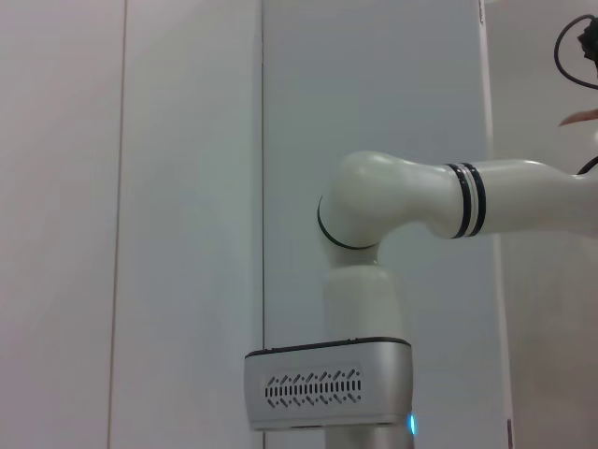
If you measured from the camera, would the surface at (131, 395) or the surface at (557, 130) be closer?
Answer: The surface at (131, 395).
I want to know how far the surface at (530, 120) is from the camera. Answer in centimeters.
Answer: About 174 cm.
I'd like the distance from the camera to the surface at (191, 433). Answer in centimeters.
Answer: About 75 cm.
